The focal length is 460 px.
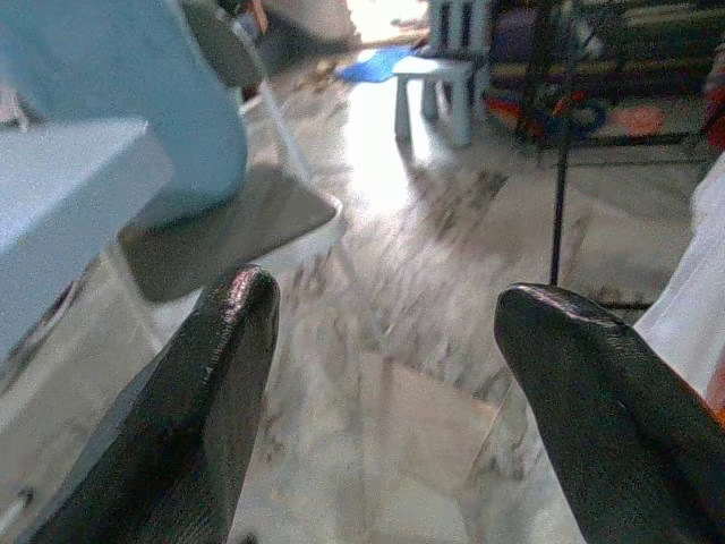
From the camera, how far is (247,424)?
0.080 metres

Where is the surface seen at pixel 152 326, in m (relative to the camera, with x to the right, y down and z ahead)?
(-0.328, 0.082, 0.700)

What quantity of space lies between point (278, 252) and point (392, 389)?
41.9 cm

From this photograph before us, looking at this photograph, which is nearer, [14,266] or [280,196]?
[14,266]

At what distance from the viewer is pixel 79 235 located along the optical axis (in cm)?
29.2

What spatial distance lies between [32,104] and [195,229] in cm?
31.2

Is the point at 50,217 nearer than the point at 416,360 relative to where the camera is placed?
Yes

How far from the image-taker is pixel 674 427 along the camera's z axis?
5.9 centimetres

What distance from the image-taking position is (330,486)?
868 millimetres

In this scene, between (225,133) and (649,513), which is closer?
(649,513)

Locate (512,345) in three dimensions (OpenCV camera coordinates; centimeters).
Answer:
(3.1, 1.6, 10.0)

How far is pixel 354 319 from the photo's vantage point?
1.170 meters

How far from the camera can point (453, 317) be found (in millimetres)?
1125

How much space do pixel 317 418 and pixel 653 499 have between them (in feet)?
3.184

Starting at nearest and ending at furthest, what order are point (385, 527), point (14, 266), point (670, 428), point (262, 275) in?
point (670, 428), point (262, 275), point (14, 266), point (385, 527)

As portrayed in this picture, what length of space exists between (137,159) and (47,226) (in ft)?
0.277

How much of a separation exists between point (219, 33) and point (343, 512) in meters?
0.936

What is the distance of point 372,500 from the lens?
0.838m

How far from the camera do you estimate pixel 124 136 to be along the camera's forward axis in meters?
0.329

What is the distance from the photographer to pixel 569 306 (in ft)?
0.267

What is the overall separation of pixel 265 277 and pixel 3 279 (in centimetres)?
23.3

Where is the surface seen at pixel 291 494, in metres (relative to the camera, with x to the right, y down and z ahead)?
(-0.145, 0.418, 0.870)

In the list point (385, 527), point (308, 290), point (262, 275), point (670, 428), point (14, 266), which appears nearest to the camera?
point (670, 428)
